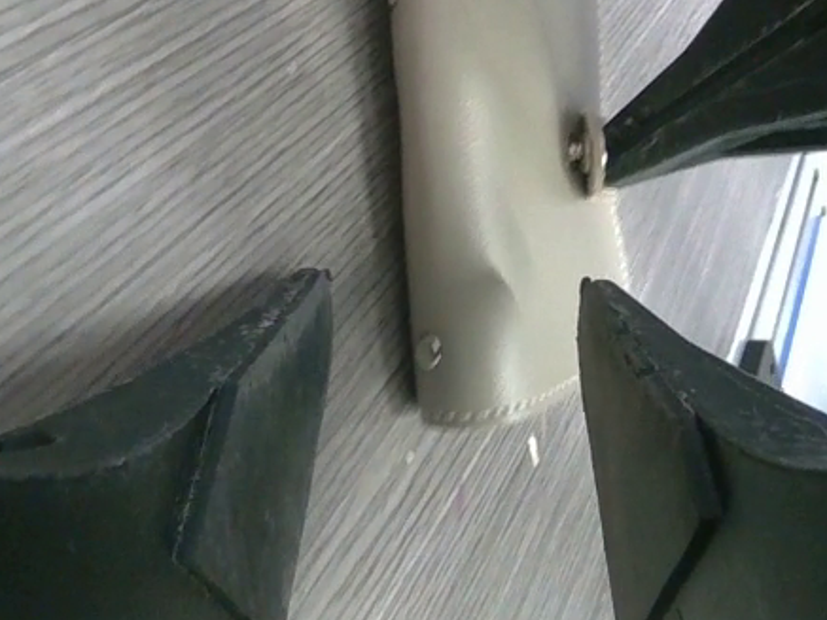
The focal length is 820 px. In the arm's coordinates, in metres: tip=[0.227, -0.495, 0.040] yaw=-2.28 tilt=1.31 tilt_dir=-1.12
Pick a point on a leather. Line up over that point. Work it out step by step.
Leather: at (511, 235)
Spot straight below the gripper: (352, 302)
Gap right in the image ≈ 0.021 m
Gap up in the image ≈ 0.014 m
Image right, in the arm's axes = (cos(yaw), sin(yaw)) = (cos(-2.28), sin(-2.28)) = (-0.651, -0.759)
Image up, in the arm's axes = (-sin(yaw), cos(yaw)) = (0.759, -0.651)
Move = gap right · image right + gap up · image up = 0.021 · (-0.651, -0.759) + 0.014 · (0.759, -0.651) = (-0.003, -0.025) m
New position = tip + move = (0.227, -0.495) + (-0.003, -0.025) = (0.224, -0.520) m
Length of the move = √((-0.003)² + (-0.025)²) = 0.025 m
Lined up already (within 0.02 m)? 0.025 ≥ 0.02, so no
